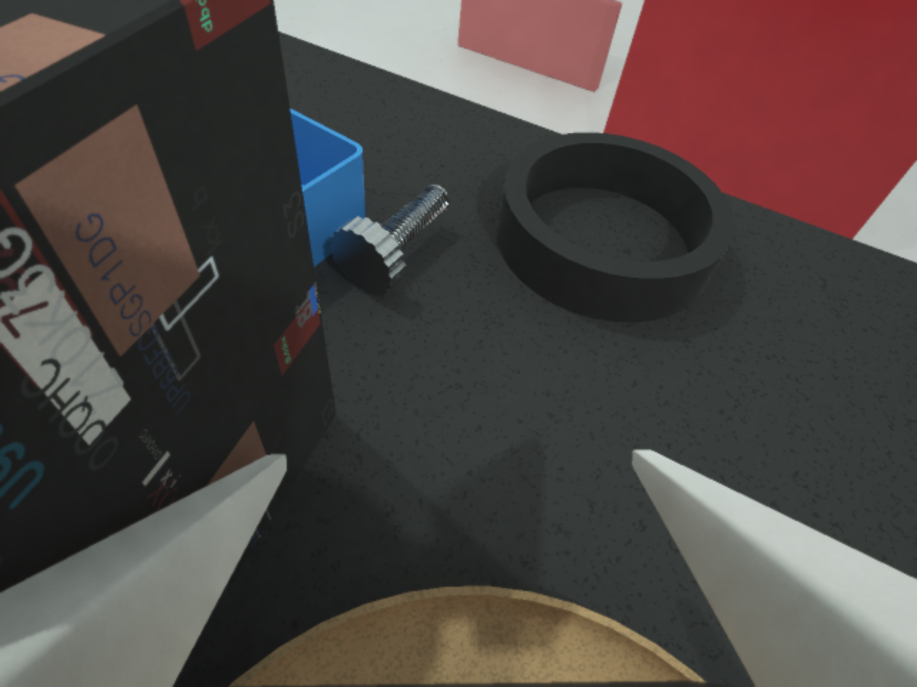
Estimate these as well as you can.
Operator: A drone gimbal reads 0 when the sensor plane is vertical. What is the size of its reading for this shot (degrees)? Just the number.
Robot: 51
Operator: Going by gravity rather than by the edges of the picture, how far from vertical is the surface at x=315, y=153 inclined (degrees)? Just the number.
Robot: 0
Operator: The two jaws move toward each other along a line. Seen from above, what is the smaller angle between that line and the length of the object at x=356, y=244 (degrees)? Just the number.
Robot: 56
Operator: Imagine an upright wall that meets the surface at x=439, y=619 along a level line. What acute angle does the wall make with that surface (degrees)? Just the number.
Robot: 48
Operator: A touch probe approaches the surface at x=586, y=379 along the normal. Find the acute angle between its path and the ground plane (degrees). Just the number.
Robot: 90
